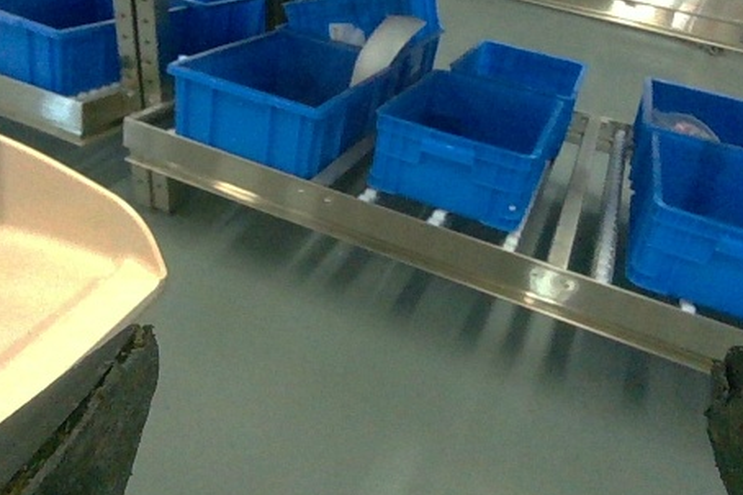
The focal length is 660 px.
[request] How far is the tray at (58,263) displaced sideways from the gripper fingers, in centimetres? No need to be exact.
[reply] left 15
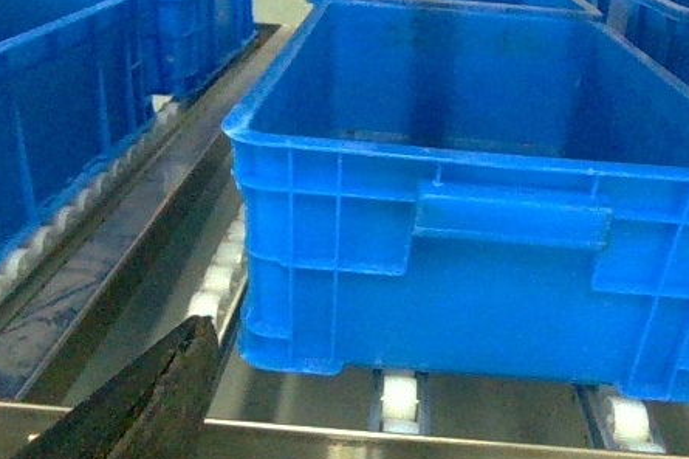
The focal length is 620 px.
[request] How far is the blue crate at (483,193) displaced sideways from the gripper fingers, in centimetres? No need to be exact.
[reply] right 3
